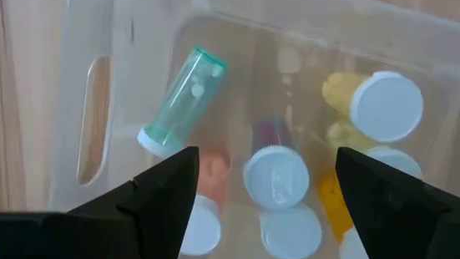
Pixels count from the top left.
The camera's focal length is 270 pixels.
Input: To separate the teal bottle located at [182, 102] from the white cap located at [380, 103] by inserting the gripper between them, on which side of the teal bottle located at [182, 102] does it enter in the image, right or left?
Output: right
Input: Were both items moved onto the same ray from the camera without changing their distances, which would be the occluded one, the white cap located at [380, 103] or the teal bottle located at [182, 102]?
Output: the teal bottle
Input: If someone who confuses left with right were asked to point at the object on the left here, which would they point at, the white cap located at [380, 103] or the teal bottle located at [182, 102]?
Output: the white cap
